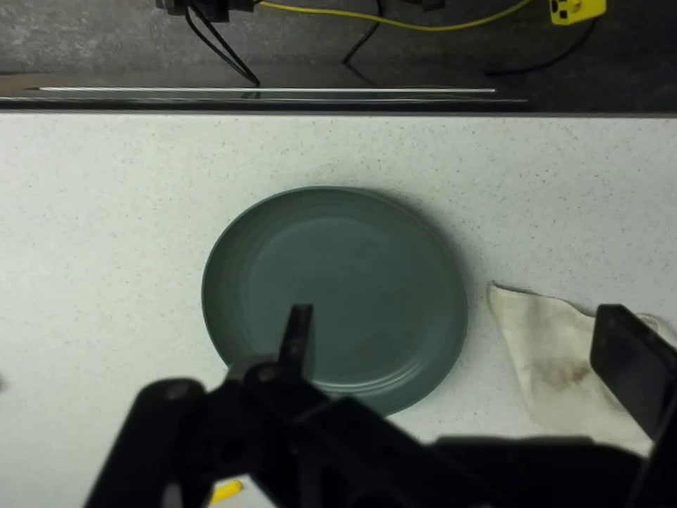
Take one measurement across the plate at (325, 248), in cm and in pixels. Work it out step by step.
True size ≈ 25.3 cm
Edges: (212, 250), (464, 331)
Size in the image = √((464 − 212)² + (331 − 250)²) = 265 px
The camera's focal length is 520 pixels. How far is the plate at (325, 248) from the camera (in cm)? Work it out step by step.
Distance from the camera = focal length × true size ÷ size in the image = 520 × 25.3 ÷ 265 = 49.6 cm
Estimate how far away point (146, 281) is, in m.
0.54
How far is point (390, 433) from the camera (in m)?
0.09
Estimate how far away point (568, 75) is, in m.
1.12
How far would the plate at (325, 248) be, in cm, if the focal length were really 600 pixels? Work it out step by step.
Distance from the camera = focal length × true size ÷ size in the image = 600 × 25.3 ÷ 265 = 57.3 cm
